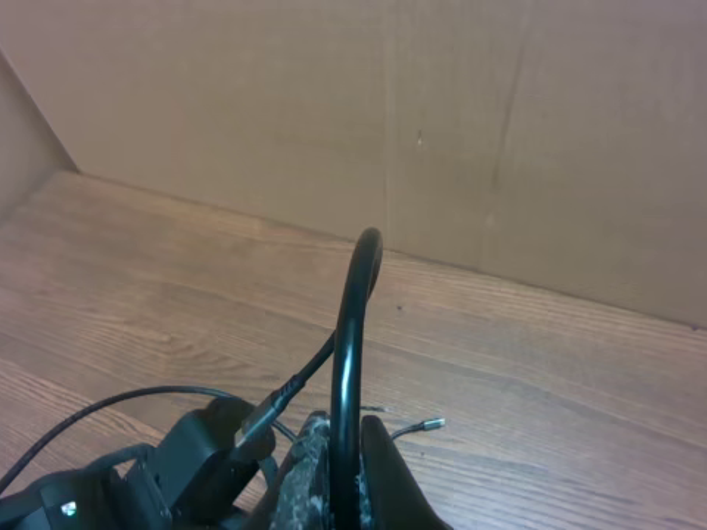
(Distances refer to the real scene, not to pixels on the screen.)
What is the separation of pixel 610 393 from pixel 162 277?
26.89 inches

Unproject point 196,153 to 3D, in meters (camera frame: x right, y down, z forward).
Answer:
(-0.258, -0.183, 0.785)

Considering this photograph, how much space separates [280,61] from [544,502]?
599 millimetres

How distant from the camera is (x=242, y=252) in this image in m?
0.805

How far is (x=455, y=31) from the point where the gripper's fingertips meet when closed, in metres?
0.469

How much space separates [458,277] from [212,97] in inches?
17.52

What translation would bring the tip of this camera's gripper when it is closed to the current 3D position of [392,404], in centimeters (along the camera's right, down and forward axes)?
(5.1, 14.6, 52.6)

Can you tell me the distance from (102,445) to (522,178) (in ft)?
2.080

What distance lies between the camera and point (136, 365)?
69.2cm

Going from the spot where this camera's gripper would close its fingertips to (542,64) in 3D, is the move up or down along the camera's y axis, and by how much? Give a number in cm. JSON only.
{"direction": "up", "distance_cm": 22.9}

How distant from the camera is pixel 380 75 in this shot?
53.9 centimetres

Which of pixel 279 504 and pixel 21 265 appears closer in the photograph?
pixel 279 504

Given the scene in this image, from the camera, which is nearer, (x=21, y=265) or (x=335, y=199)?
(x=335, y=199)

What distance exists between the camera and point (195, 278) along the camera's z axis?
0.781 meters

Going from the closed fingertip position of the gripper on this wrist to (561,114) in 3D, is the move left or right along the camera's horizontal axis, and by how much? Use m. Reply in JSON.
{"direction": "right", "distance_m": 0.216}

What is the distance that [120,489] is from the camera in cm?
32.0

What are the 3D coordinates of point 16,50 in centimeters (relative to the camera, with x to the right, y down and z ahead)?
(-54.0, -34.4, 76.0)

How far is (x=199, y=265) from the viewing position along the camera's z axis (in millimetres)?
798

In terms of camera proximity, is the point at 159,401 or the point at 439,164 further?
the point at 159,401

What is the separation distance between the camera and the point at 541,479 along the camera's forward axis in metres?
0.548

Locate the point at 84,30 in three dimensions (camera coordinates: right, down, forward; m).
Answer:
(-0.378, -0.331, 0.665)

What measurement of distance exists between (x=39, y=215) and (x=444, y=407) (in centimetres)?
83.0

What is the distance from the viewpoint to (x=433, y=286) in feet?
2.385

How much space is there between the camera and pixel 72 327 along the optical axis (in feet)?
2.441

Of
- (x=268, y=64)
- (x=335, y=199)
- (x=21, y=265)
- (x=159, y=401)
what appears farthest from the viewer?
(x=21, y=265)

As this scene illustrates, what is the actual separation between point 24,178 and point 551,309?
100.6cm

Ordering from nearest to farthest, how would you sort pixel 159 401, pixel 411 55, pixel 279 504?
1. pixel 279 504
2. pixel 411 55
3. pixel 159 401
